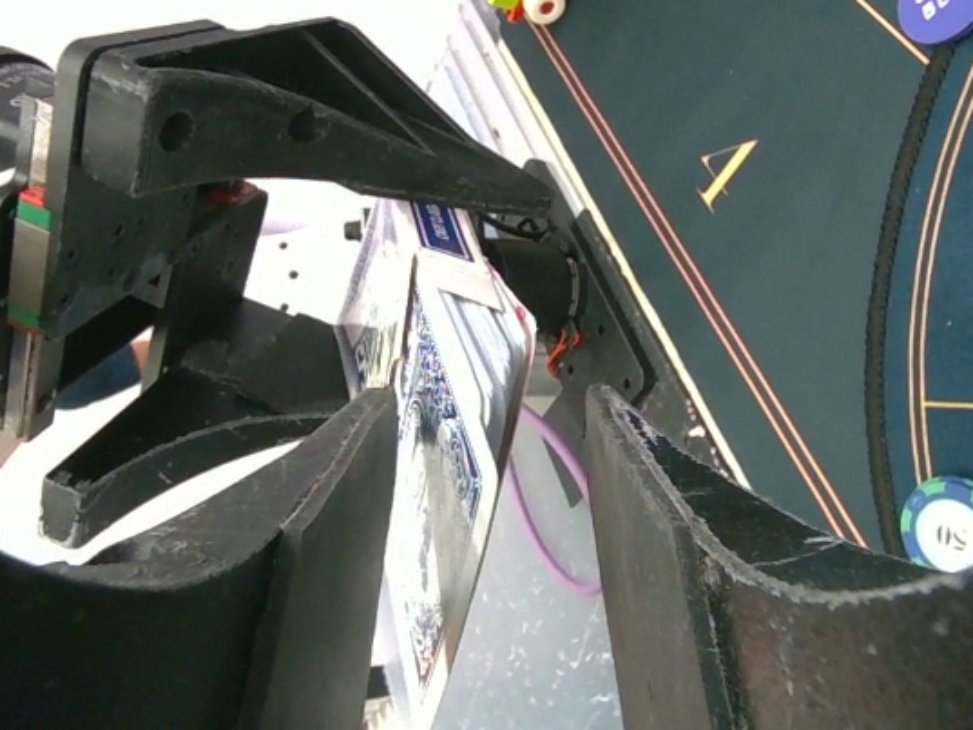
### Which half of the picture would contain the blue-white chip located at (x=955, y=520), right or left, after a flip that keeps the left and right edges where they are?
right

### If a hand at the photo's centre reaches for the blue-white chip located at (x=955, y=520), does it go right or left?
right

